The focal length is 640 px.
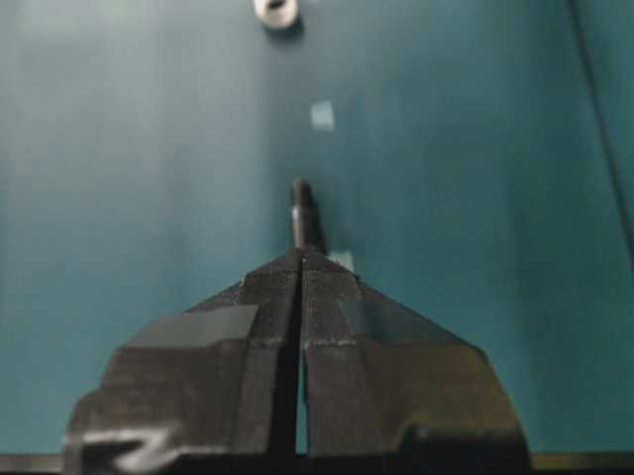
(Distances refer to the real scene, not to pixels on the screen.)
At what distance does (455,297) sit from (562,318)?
0.166 ft

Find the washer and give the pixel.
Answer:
(275, 13)

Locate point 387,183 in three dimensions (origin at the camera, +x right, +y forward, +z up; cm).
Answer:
(3.8, 32.3, 3.2)

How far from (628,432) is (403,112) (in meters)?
0.185

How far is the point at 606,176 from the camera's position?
0.319 m

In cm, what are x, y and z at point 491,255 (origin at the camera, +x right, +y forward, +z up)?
(8.7, 31.3, -0.4)

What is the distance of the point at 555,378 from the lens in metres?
0.300

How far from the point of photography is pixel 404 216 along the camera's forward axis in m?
0.319

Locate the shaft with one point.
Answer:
(302, 213)

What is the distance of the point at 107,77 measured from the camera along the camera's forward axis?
35.3 cm

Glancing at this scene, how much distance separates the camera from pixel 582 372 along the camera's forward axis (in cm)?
29.9

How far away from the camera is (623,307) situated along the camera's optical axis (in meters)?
0.304

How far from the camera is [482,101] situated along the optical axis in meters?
0.328

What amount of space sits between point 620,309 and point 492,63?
0.452ft

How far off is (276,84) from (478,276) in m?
0.144

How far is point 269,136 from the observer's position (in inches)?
13.29
